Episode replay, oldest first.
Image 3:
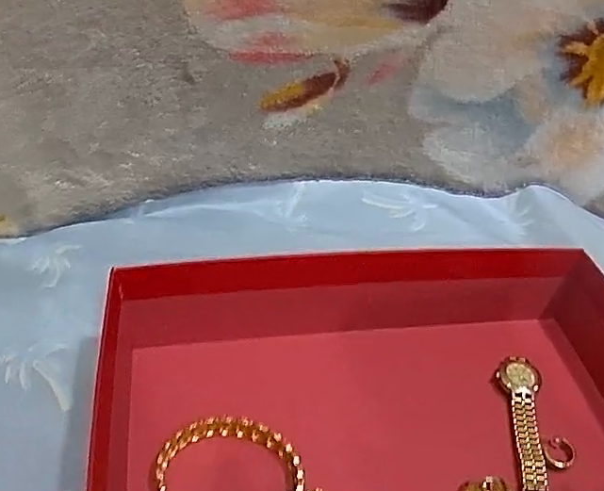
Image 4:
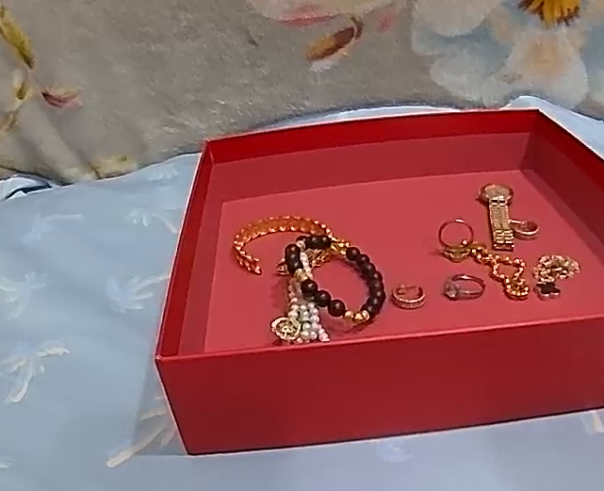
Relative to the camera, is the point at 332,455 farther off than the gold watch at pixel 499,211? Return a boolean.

False

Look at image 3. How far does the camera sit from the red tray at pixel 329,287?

Measured from the camera, the red tray at pixel 329,287 is 0.275 m away.

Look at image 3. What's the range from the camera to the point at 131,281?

The point at 131,281 lies at roughly 0.253 m from the camera.

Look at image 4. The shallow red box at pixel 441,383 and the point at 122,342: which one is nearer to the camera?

Of the shallow red box at pixel 441,383 and the point at 122,342, the one in front from the camera's view is the shallow red box at pixel 441,383.

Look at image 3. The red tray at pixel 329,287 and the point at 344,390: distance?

A straight line from the red tray at pixel 329,287 to the point at 344,390 would be 0.049 m long.

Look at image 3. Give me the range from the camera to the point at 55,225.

In camera coordinates, the point at 55,225 has a depth of 0.391 m.

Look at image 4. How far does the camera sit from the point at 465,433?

The point at 465,433 lies at roughly 0.208 m from the camera.

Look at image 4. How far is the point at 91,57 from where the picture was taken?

Seen from the camera, the point at 91,57 lies at a depth of 0.492 m.

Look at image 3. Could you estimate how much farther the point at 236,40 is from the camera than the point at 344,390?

From the camera, the point at 236,40 is more distant than the point at 344,390 by 0.068 m.

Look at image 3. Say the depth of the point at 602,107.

The camera is separated from the point at 602,107 by 0.357 m.

